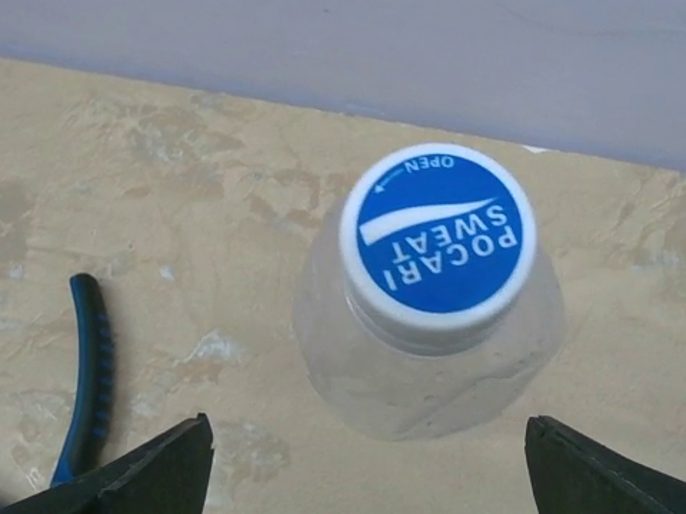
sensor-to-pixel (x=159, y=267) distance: 31.7 centimeters
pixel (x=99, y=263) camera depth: 31.9 centimeters
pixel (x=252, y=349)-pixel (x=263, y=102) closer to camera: pixel (x=252, y=349)
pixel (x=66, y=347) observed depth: 30.4 centimeters
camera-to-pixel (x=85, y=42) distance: 35.1 centimeters
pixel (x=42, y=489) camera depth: 28.0 centimeters
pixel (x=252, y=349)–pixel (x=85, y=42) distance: 19.6 centimeters
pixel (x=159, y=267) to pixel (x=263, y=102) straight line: 11.0 centimeters
